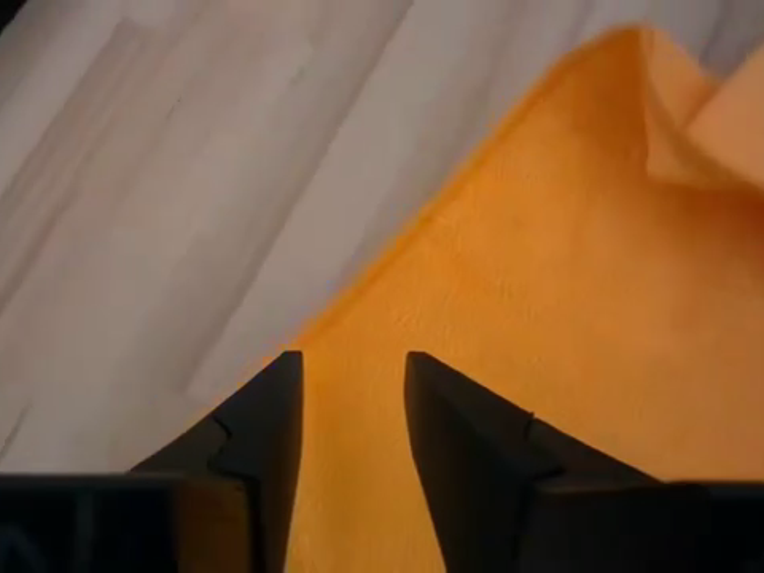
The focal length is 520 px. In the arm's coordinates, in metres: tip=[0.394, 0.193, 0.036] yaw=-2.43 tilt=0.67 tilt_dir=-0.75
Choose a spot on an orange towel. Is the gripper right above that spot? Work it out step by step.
Orange towel: pixel (602, 276)
Spot straight below the gripper: (366, 400)
Gap right in the picture ≈ 0.068 m
Gap up in the picture ≈ 0.033 m
Picture right, in the arm's axes = (cos(yaw), sin(yaw)) = (cos(-2.43), sin(-2.43)) = (-0.757, -0.653)
Picture up, in the arm's axes = (-sin(yaw), cos(yaw)) = (0.653, -0.757)
Move = gap right · picture right + gap up · picture up = 0.068 · (-0.757, -0.653) + 0.033 · (0.653, -0.757) = (-0.030, -0.069) m
Goal = tip + move = (0.394, 0.193) + (-0.030, -0.069) = (0.364, 0.124) m
Length of the move = √((-0.030)² + (-0.069)²) = 0.075 m
Lined up (within 0.02 m)? 0.075 ≥ 0.02, so no
